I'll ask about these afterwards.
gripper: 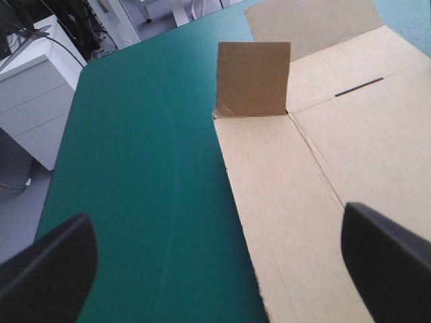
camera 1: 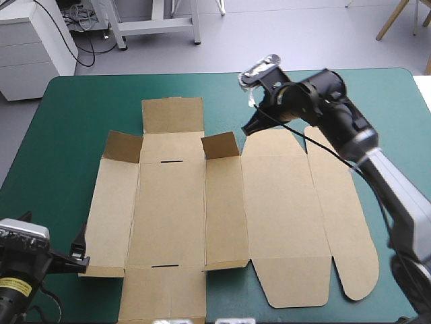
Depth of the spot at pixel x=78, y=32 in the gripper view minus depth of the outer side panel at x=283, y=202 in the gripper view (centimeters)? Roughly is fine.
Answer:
173 cm
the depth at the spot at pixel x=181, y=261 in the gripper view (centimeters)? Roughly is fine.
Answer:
34 cm
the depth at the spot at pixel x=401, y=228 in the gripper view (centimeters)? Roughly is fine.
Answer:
10 cm
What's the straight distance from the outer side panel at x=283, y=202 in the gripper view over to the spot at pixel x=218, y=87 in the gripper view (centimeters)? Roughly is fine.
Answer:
15 cm
